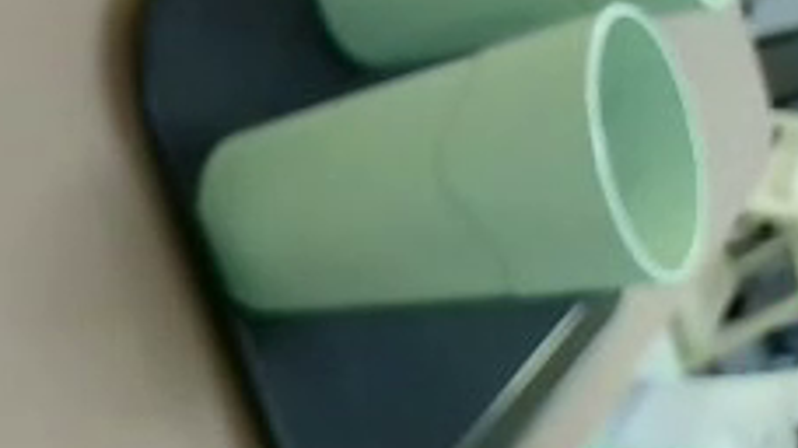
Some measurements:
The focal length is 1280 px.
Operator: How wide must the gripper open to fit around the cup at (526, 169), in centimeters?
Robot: Around 7.4 cm, I'd say.
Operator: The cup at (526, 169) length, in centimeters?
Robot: Somewhere around 17.1 cm.
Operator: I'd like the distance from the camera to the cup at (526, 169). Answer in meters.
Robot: It's roughly 0.367 m from the lens.
